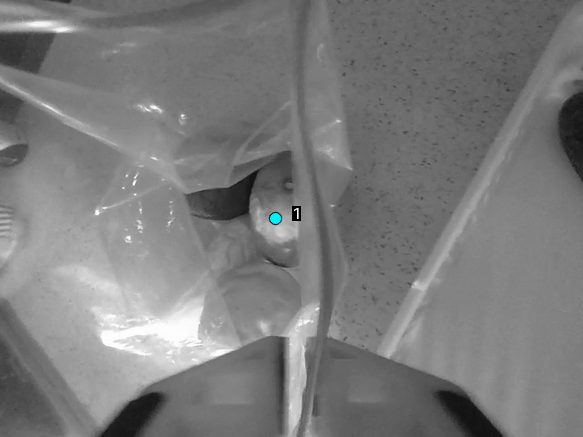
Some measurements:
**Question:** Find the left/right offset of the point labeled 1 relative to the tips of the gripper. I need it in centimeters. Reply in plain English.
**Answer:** Centering the tool tip on the point labeled 1 calls for a sideways translation of 1.3 cm to the left.

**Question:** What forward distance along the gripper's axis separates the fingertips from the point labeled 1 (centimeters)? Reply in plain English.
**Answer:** In the pointing direction, the distance still to close between the jaws and the point labeled 1 is 14.0 cm.

